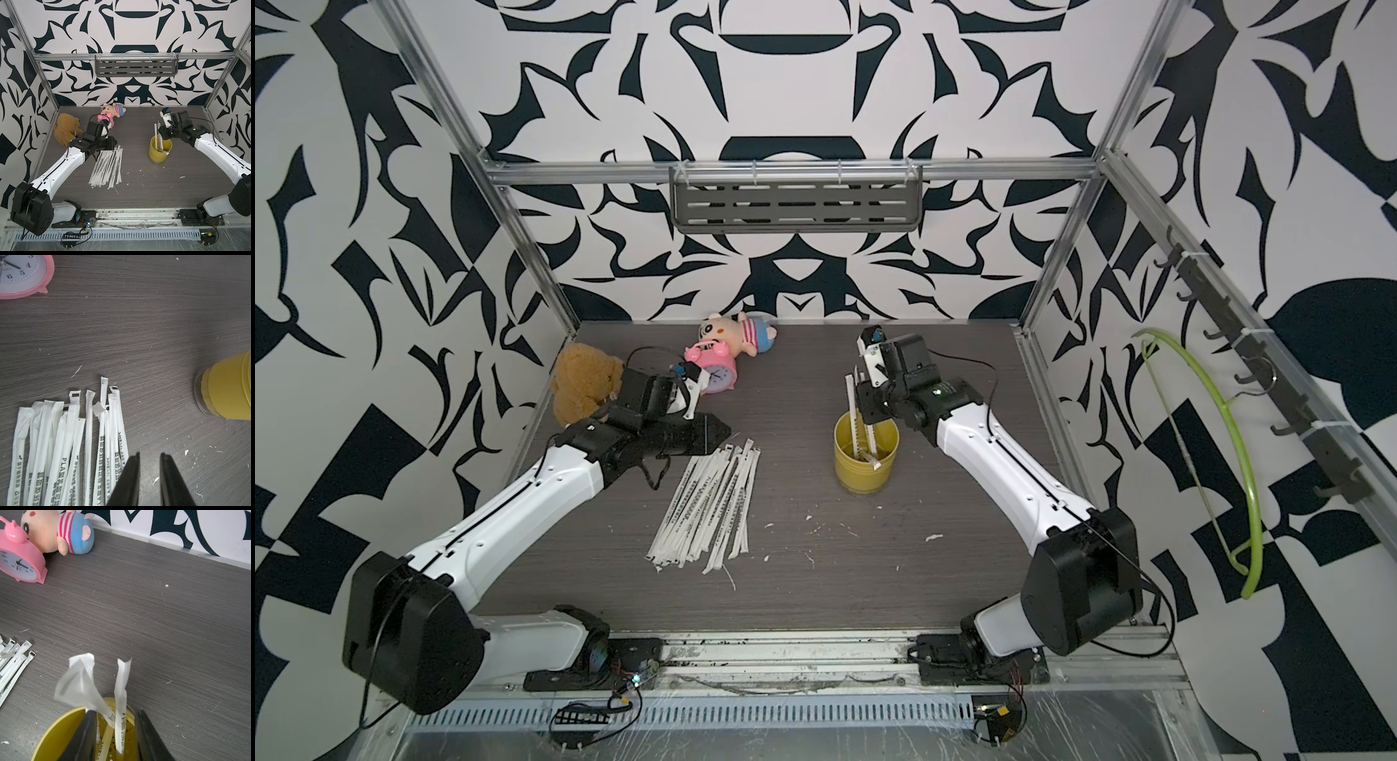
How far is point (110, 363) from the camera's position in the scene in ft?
0.881

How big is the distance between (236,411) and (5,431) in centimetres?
33.3

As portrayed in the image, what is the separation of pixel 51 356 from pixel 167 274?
30.3cm

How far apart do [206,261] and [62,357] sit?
1.524 ft

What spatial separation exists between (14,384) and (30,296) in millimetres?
122

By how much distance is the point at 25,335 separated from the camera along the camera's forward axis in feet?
0.778

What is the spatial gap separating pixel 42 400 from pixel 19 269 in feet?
0.506

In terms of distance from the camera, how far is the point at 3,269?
0.202 metres

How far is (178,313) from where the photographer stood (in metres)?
0.340

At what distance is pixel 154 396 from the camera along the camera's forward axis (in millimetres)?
285

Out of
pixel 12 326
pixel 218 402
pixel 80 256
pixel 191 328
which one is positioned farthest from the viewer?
pixel 191 328

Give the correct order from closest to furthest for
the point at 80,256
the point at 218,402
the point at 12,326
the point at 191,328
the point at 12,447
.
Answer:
the point at 12,447 → the point at 12,326 → the point at 218,402 → the point at 80,256 → the point at 191,328

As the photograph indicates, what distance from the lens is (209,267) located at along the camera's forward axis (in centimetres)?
41.2

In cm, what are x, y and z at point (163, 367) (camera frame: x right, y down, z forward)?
(7.8, -2.5, 30.2)

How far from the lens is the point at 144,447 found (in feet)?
0.865

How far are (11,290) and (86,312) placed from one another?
96 millimetres

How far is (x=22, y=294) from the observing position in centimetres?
23.4

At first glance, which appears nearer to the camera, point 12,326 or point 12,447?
point 12,447

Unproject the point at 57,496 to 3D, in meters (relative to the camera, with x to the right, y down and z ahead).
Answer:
(-0.081, 0.133, 0.209)

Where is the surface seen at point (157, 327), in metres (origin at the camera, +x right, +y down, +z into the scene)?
(0.069, -0.103, 0.314)

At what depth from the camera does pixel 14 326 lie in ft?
0.772

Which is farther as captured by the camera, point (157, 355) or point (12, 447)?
point (157, 355)
